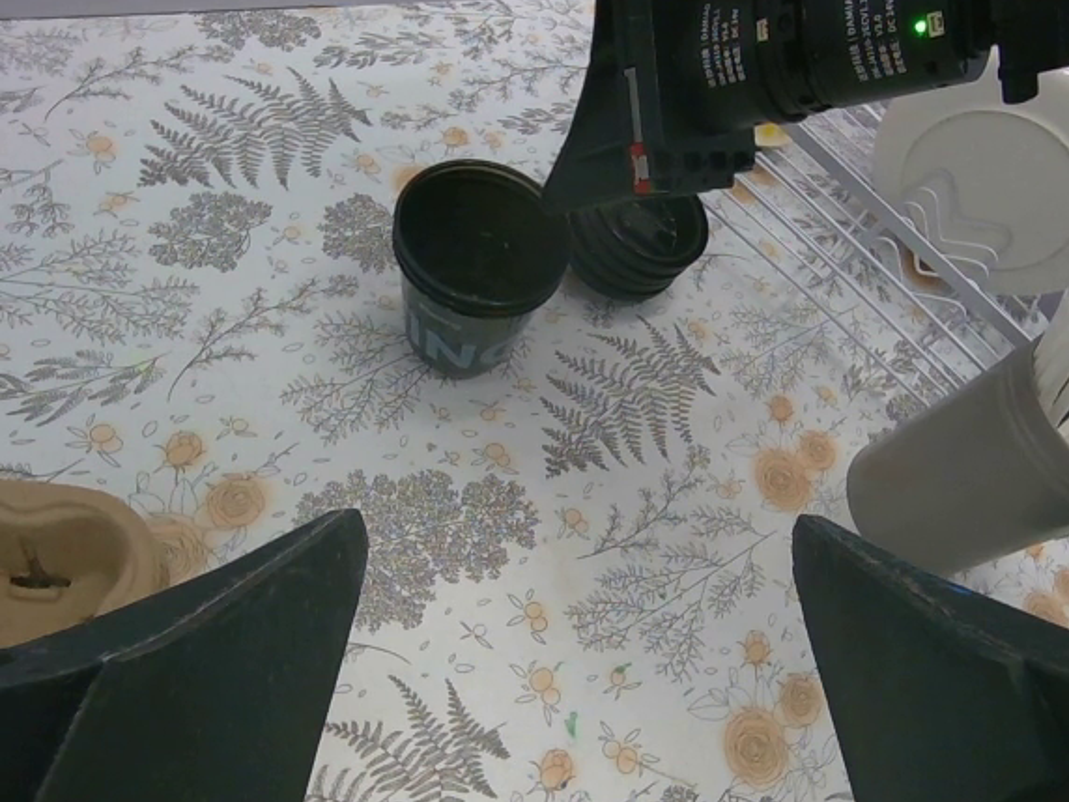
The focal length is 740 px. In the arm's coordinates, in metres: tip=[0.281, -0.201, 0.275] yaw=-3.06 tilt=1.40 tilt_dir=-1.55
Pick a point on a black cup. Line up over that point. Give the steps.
Black cup: pixel (479, 249)
Where the gripper would land: (408, 719)
Error right in the picture ≈ 0.000 m
Error up in the picture ≈ 0.235 m
Picture right, in the arm's axes = (cos(yaw), sin(yaw)) = (cos(-3.06), sin(-3.06)) = (-0.997, -0.082)
Picture up, in the arm's axes = (-sin(yaw), cos(yaw)) = (0.082, -0.997)
Move = error right · picture right + error up · picture up = 0.000 · (-0.997, -0.082) + 0.235 · (0.082, -0.997) = (0.019, -0.234) m
Goal = tip + move = (0.281, -0.201) + (0.019, -0.234) = (0.300, -0.435) m
Distance to move = √(0.019² + (-0.234)²) = 0.235 m
Lined up to begin with (within 0.02 m)? 0.235 ≥ 0.02, so no
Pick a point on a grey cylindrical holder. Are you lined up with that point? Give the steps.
Grey cylindrical holder: pixel (978, 481)
Where the gripper would land: (408, 719)
Error right in the picture ≈ 0.289 m
Error up in the picture ≈ 0.127 m
Picture right, in the arm's axes = (cos(yaw), sin(yaw)) = (cos(-3.06), sin(-3.06)) = (-0.997, -0.082)
Picture up, in the arm's axes = (-sin(yaw), cos(yaw)) = (0.082, -0.997)
Move = error right · picture right + error up · picture up = 0.289 · (-0.997, -0.082) + 0.127 · (0.082, -0.997) = (-0.278, -0.150) m
Goal = tip + move = (0.281, -0.201) + (-0.278, -0.150) = (0.003, -0.351) m
Distance to move = √((-0.278)² + (-0.150)²) = 0.316 m
Lined up (within 0.02 m)? 0.316 ≥ 0.02, so no
